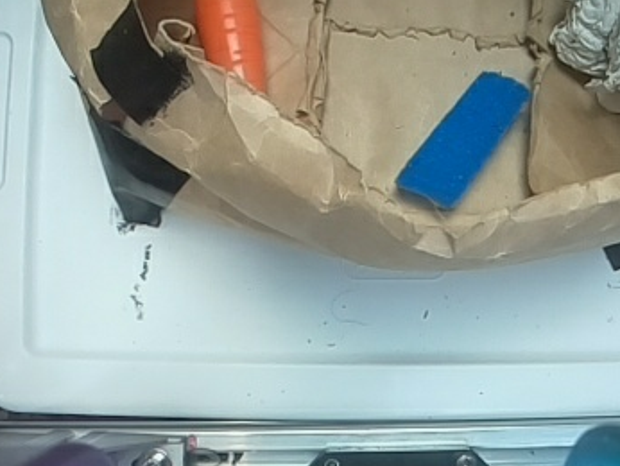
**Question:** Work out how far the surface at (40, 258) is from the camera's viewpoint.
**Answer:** Approx. 29.4 centimeters

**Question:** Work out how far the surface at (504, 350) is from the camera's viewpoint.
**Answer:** Approx. 27.6 centimeters

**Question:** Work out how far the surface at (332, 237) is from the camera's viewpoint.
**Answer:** Approx. 17.7 centimeters

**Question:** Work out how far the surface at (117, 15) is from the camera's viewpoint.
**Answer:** Approx. 17.7 centimeters

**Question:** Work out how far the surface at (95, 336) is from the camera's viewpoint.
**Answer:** Approx. 28.7 centimeters

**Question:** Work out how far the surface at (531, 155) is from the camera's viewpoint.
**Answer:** Approx. 27.9 centimeters

